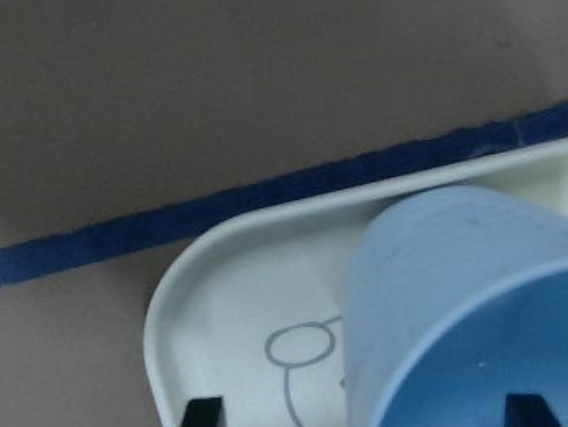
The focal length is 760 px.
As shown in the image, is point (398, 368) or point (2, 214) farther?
point (2, 214)

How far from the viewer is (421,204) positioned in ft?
0.615

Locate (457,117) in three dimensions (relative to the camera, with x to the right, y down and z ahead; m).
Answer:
(0.045, -0.025, 0.195)

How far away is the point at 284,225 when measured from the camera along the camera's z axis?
0.193 m

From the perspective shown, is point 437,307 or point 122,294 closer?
point 437,307

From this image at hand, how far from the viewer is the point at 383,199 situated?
19.3cm

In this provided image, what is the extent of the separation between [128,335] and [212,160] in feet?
0.170

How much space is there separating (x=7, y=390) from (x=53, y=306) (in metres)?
0.026

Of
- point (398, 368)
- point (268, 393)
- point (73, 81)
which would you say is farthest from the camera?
point (268, 393)

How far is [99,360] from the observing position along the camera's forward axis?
0.204m

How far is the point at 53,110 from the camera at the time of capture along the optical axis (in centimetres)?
18.6

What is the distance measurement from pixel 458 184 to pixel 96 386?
0.109 m

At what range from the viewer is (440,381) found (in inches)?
7.71

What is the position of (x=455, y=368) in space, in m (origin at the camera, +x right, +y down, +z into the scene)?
(0.045, 0.040, 0.200)

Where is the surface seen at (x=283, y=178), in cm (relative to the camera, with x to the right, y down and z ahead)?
(0.0, -0.9, 19.6)

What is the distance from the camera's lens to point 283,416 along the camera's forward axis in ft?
0.690

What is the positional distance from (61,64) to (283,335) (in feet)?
0.292

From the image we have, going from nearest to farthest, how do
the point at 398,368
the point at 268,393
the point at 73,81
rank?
1. the point at 398,368
2. the point at 73,81
3. the point at 268,393

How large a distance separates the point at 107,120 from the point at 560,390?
12.4 centimetres

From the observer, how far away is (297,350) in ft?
0.674

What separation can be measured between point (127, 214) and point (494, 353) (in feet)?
0.333

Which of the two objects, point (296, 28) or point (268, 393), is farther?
point (268, 393)

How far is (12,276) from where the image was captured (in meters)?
0.196
